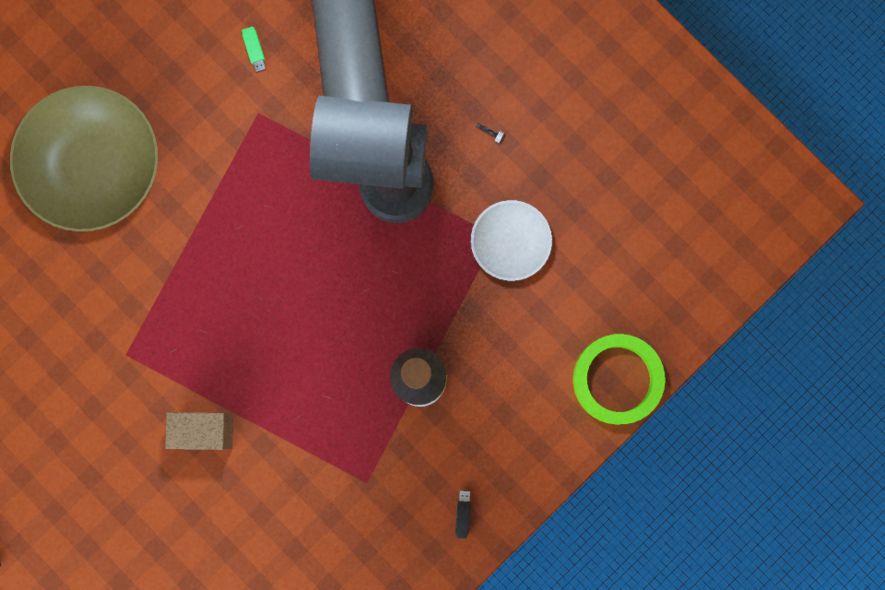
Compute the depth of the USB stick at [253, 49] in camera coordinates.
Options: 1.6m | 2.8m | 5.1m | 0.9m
1.6m
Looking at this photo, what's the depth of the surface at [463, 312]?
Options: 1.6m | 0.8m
1.6m
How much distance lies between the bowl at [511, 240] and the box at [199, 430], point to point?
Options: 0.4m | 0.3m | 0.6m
0.4m
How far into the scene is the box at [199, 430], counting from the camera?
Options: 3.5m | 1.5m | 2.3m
1.5m
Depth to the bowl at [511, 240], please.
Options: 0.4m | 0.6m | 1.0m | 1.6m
1.6m
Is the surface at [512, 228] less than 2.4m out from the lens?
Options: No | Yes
Yes
